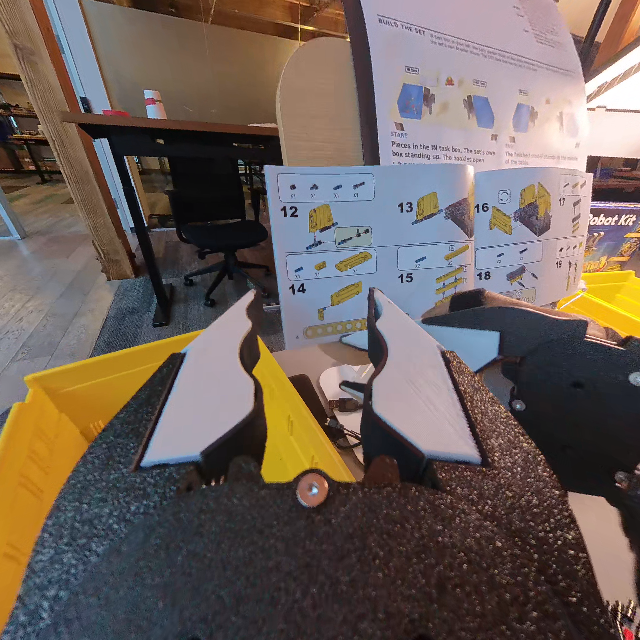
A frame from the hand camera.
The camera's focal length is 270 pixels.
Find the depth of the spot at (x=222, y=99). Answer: 2.81 meters.
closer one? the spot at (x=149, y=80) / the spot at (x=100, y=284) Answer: The spot at (x=100, y=284).
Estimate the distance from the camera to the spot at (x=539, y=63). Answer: 0.27 meters.
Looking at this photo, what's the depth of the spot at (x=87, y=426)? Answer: 0.30 meters.
